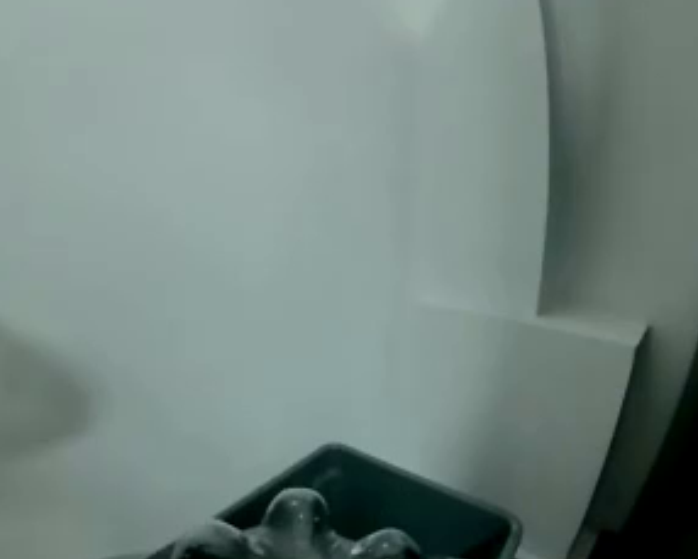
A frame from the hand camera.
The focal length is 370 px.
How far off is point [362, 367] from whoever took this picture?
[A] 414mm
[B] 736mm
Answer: A
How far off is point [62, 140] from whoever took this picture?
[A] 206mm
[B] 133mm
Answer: A
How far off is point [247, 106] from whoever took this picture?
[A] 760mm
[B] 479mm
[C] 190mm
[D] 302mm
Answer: D
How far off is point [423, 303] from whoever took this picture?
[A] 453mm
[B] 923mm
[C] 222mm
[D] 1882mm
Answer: A
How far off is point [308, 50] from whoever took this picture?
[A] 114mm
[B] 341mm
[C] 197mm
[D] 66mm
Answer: B
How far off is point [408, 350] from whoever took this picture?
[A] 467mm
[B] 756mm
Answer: A
